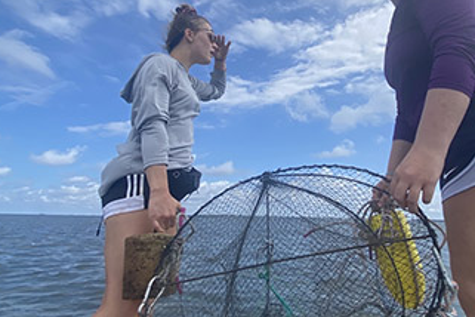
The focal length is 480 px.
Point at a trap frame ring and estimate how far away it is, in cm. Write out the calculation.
Pixel: (273, 259)
Opposite edges: (154, 301), (438, 257)
Apparent size = sqrt((438 - 154)^2 + (301 - 257)^2) = 287 px
True size: about 89.5 cm
Depth = focal length * true size / apparent size = 480 * 89.5 / 287 = 149.7 cm
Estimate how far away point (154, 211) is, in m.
1.35
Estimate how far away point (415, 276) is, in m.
1.17
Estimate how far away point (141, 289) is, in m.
1.25
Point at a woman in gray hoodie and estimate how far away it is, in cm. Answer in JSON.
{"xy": [132, 214], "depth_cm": 139.4}
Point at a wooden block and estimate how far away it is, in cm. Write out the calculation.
Pixel: (145, 264)
Opposite edges: (135, 299), (154, 233)
Apparent size = sqrt((154 - 135)^2 + (299 - 233)^2) = 69 px
True size: about 18.1 cm
Depth = focal length * true size / apparent size = 480 * 18.1 / 69 = 125.9 cm
